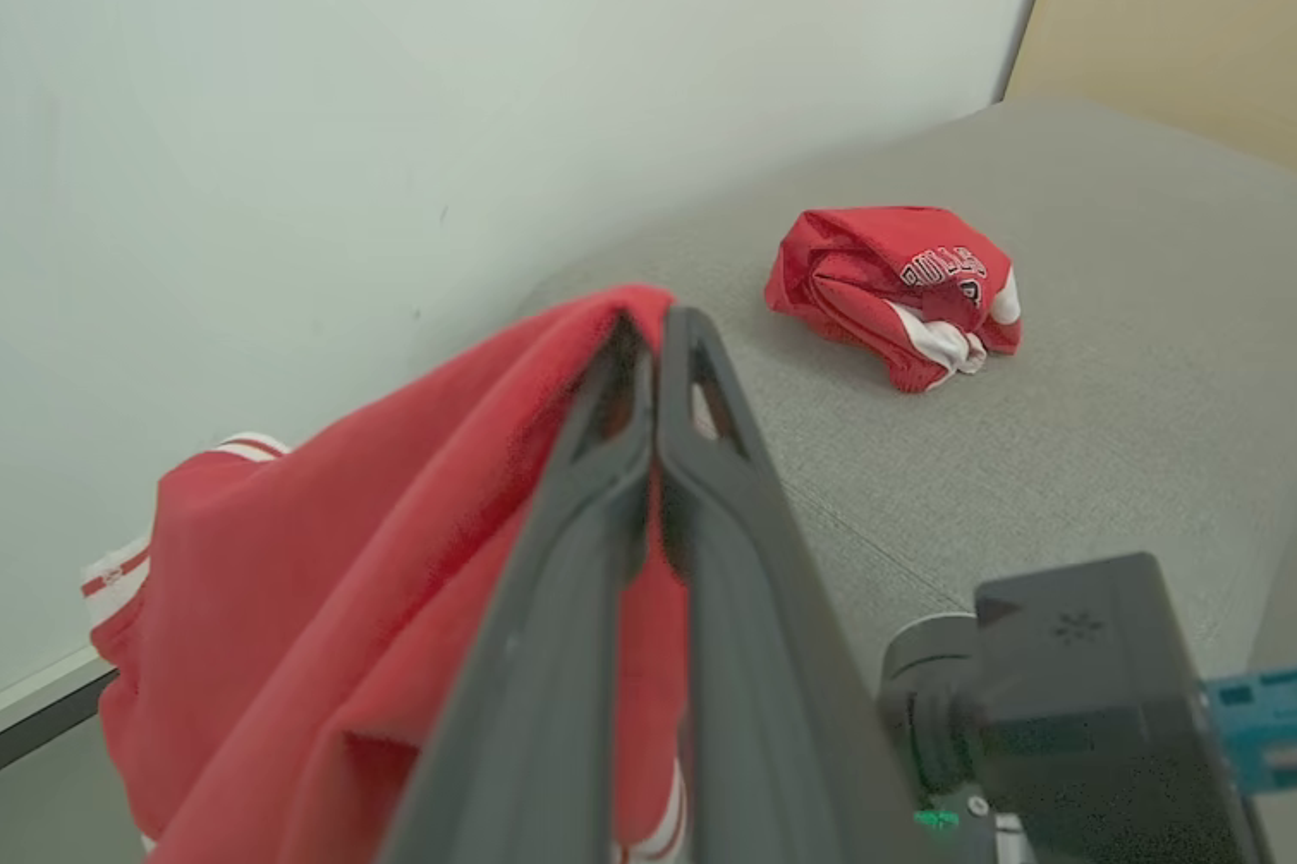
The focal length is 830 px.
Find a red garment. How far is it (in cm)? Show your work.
Location: (890, 272)
Edges: (867, 346), (950, 213)
Size in the image = √((950 - 867)² + (346 - 213)²) = 157 px
Real size ≈ 11.8 cm
Depth = focal length · real size / size in the image = 830 · 11.8 / 157 = 62.4 cm
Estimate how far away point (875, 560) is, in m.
0.53
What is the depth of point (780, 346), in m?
0.66
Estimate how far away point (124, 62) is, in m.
0.52
